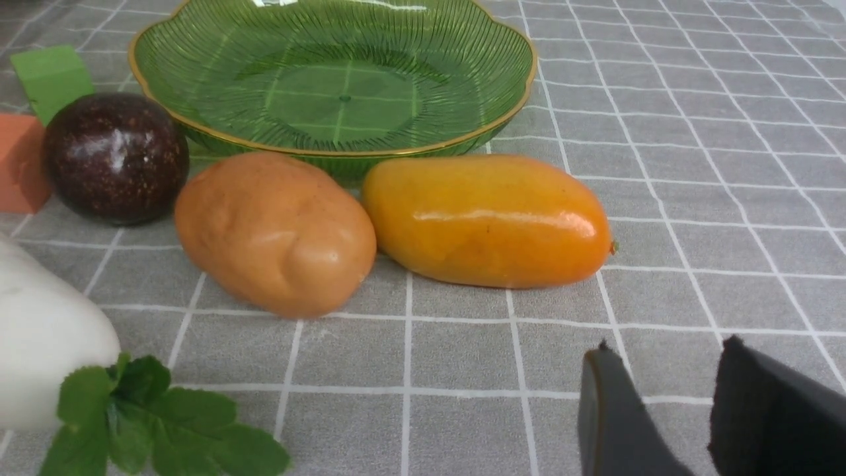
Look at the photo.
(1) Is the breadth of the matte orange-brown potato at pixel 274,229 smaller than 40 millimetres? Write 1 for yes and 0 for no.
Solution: 0
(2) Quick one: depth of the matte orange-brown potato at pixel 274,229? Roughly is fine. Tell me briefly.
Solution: Estimated at 235 millimetres.
